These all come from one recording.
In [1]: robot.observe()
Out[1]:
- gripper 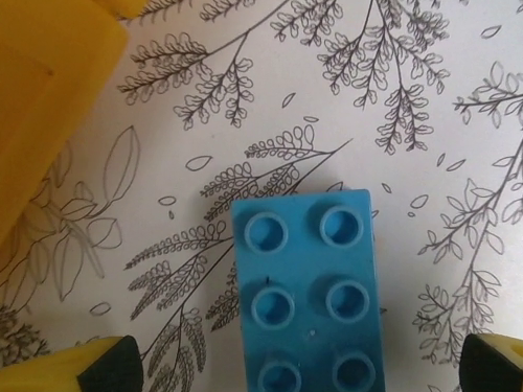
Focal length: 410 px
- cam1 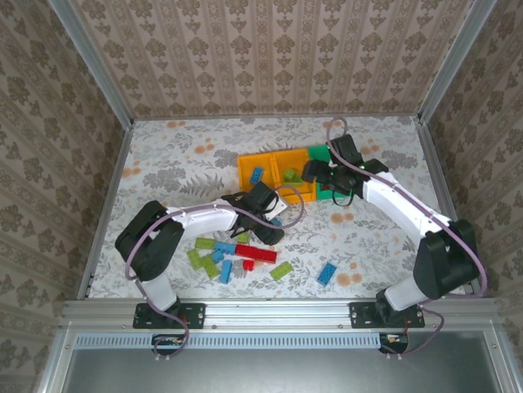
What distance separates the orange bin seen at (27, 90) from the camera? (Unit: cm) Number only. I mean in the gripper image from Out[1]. 7.7
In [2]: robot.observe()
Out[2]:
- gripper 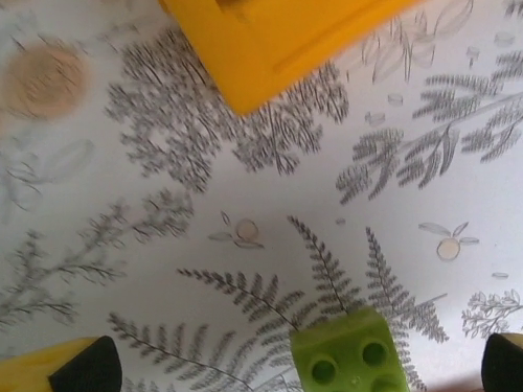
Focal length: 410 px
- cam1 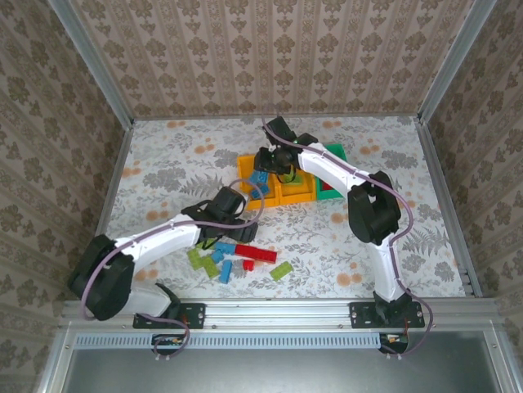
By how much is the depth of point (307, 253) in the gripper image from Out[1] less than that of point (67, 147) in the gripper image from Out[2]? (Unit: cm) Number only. 6.1
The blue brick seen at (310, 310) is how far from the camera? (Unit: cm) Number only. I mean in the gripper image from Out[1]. 9.0
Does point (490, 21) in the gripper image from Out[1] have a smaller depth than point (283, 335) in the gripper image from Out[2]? Yes.
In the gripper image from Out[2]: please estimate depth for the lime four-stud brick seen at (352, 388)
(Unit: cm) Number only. 12.1
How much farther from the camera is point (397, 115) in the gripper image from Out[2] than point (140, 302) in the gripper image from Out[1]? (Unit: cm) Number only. 3.4
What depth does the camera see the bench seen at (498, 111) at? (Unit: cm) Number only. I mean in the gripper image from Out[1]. 10.6
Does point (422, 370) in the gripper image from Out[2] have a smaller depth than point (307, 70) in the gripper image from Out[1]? No.
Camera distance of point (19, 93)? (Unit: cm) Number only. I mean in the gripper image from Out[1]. 7.6
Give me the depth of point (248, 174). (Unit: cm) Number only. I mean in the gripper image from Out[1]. 11.0
